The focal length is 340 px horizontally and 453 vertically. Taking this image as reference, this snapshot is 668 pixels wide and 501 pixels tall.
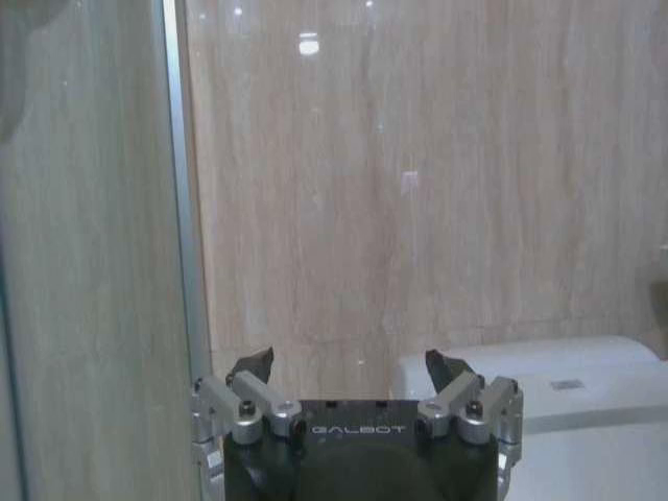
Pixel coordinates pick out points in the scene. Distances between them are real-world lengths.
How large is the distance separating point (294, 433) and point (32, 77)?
80.2 centimetres

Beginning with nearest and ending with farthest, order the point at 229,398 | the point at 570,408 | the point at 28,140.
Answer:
the point at 229,398
the point at 570,408
the point at 28,140

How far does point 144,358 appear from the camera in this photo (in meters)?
0.64

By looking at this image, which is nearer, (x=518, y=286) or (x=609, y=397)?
(x=609, y=397)

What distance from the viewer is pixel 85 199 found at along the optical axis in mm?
639

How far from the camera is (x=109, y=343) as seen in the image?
64.7cm

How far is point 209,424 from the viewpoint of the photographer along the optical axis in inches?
6.25

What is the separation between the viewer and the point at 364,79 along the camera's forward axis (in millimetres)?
654

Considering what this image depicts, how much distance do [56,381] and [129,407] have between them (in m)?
0.15

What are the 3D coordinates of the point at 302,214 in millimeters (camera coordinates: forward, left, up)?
(662, 64, 61)

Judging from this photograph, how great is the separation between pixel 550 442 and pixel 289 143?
54.2cm

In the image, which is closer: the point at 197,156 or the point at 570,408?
the point at 570,408

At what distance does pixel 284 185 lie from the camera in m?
0.66

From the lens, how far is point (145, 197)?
0.63m

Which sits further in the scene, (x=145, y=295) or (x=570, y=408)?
(x=145, y=295)

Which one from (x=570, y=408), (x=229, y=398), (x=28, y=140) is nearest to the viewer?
(x=229, y=398)

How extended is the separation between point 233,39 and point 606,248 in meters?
0.81

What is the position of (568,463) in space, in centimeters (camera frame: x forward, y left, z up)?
(35.1, -24.7, -16.5)

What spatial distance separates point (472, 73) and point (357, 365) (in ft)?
1.59

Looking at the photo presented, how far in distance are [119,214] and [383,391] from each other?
571 millimetres

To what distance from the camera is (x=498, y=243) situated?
0.67 meters

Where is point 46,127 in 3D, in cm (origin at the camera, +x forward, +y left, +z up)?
(63.3, 54.2, 18.1)

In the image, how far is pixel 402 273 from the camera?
66.7 cm
